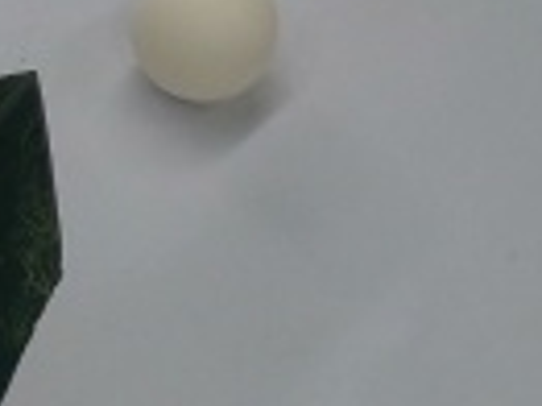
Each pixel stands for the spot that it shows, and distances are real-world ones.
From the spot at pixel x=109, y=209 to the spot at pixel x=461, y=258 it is 9.2 cm.
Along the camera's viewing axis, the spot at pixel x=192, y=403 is 20.7 cm out.
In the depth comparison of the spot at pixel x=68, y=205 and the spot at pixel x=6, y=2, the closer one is the spot at pixel x=68, y=205.
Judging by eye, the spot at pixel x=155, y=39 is 23.2 cm from the camera.
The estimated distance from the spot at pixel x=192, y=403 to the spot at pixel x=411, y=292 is 6.2 cm.
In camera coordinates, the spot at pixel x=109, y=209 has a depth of 23.4 cm.
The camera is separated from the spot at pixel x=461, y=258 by 23.4 cm.
